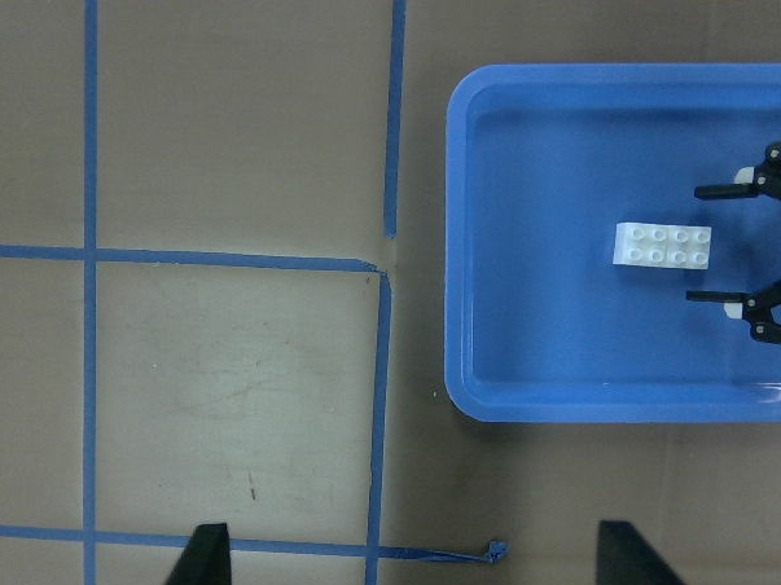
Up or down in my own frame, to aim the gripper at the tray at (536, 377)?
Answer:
down
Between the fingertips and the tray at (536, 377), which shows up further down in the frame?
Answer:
the fingertips
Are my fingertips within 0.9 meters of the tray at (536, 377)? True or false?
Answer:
true
